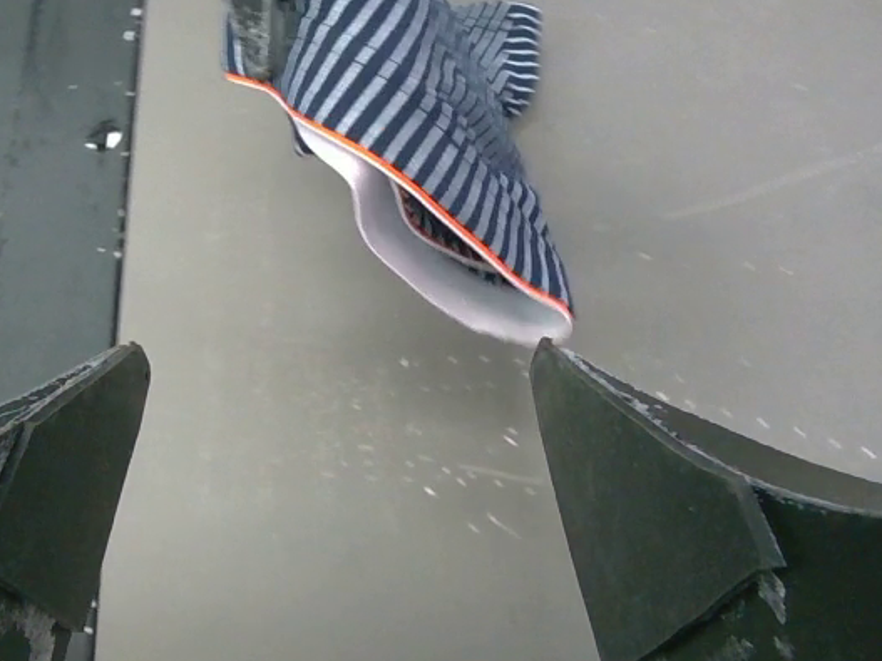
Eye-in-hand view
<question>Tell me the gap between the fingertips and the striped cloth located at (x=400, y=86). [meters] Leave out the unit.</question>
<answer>0.071</answer>
